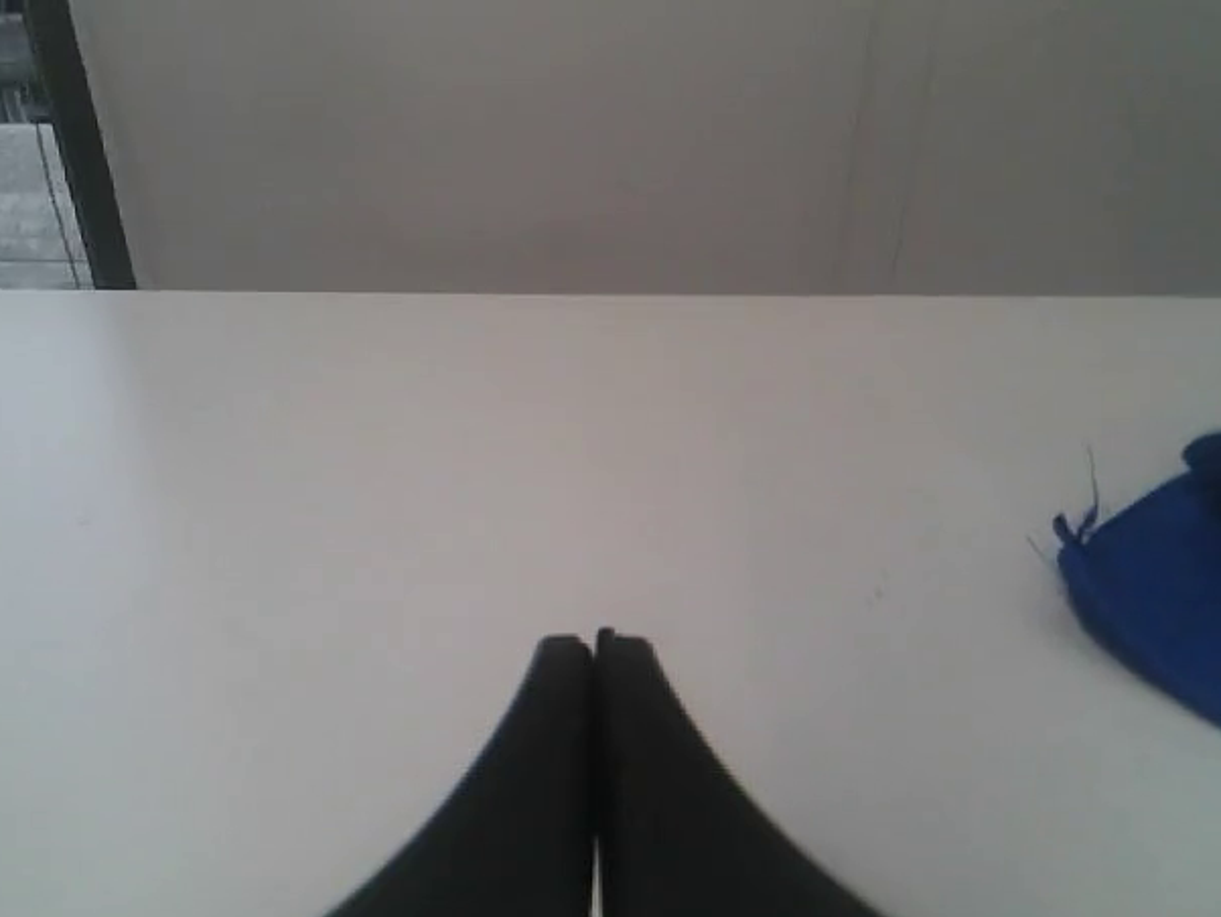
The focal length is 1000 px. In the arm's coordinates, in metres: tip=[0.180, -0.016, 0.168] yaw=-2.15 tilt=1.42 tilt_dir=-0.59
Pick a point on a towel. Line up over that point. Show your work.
Towel: at (1163, 601)
Going straight down, the gripper lands: below the image
Offset right in the image: about 0.249 m
Offset up in the image: about 0.244 m
Image right, in the arm's axes = (cos(yaw), sin(yaw)) = (cos(-2.15), sin(-2.15)) = (-0.547, -0.837)
Image up, in the arm's axes = (-sin(yaw), cos(yaw)) = (0.837, -0.547)
Move = offset right * image right + offset up * image up = 0.249 * (-0.547, -0.837) + 0.244 * (0.837, -0.547) = (0.068, -0.342) m
New position = tip + move = (0.180, -0.016) + (0.068, -0.342) = (0.248, -0.358) m
Length of the move = sqrt(0.068^2 + (-0.342)^2) = 0.349 m
Lined up already (within 0.02 m)? 0.349 >= 0.02, so no
